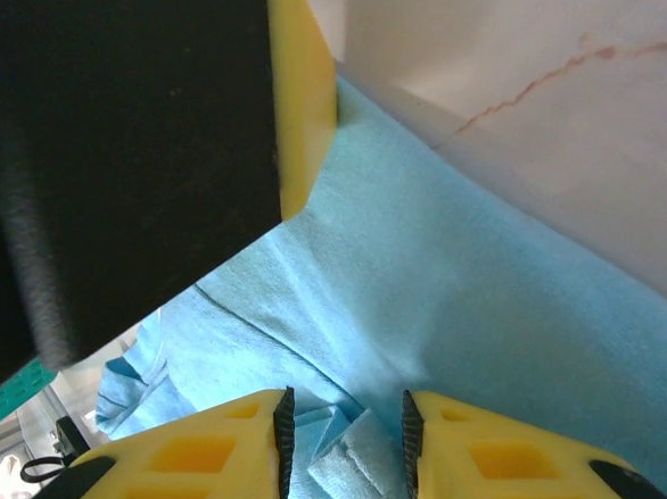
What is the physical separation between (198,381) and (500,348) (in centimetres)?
10.9

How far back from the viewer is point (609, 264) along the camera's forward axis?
7.3cm

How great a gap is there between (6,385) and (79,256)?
1.232 ft

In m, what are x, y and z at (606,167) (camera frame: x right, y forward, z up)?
(0.043, 0.070, 0.013)

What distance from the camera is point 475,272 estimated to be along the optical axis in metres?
0.09

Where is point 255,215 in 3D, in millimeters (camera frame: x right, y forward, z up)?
(-11, 64, 5)

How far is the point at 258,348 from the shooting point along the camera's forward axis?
0.13 meters

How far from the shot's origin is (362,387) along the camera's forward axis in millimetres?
115

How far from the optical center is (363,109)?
0.318ft

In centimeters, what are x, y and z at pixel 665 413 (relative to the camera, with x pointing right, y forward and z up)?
(5.6, 7.4, -2.8)

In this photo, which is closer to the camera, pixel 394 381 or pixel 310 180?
pixel 310 180

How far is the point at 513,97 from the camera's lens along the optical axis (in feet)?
0.25

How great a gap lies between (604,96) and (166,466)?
88 millimetres

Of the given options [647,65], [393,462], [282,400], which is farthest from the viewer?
[393,462]

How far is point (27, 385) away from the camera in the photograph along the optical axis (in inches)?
13.89

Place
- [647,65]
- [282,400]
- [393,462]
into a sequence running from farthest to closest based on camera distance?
[393,462] → [282,400] → [647,65]

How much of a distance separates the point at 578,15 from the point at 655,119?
0.02 meters

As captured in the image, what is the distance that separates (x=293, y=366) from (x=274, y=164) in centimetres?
7.7

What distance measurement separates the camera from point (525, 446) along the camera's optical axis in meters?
0.07

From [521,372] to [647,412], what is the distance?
22 mm

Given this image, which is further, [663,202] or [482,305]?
[482,305]

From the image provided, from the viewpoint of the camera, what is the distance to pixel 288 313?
0.408 feet
